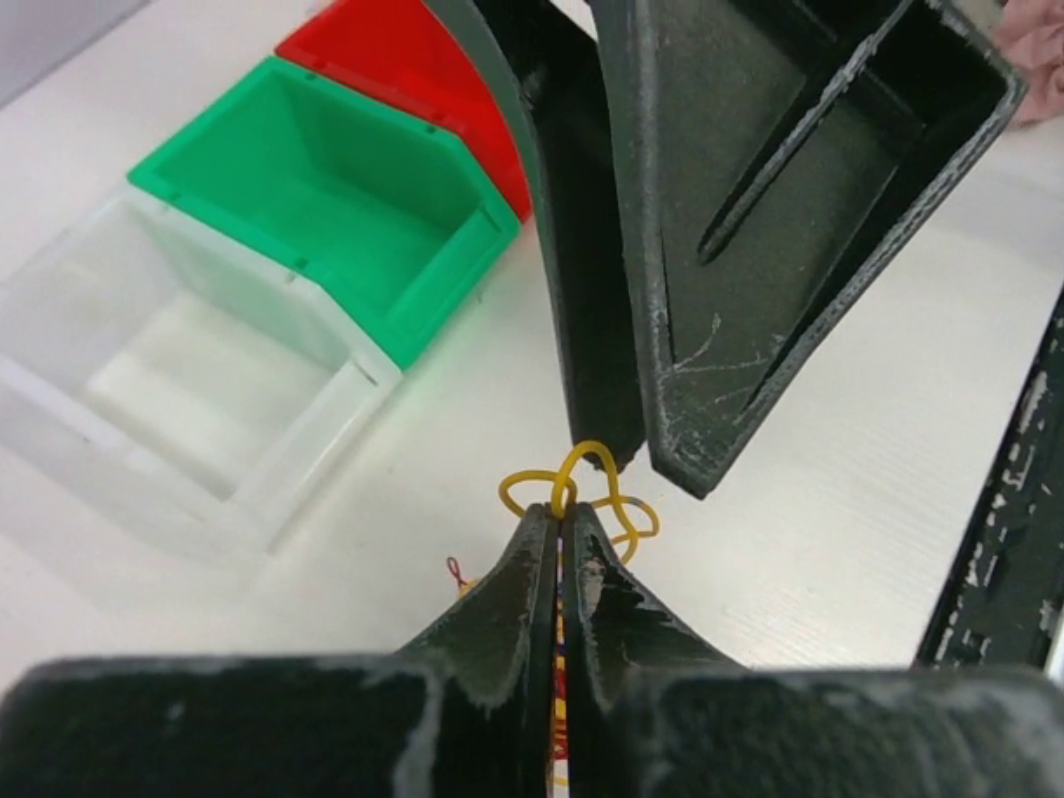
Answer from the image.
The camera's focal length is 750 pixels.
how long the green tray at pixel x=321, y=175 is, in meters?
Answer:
0.185 m
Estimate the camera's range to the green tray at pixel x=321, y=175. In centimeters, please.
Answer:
50.7 cm
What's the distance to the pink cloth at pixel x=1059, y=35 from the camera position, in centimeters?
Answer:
52.7 cm
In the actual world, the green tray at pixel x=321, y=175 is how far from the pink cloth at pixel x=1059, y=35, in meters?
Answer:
0.526 m
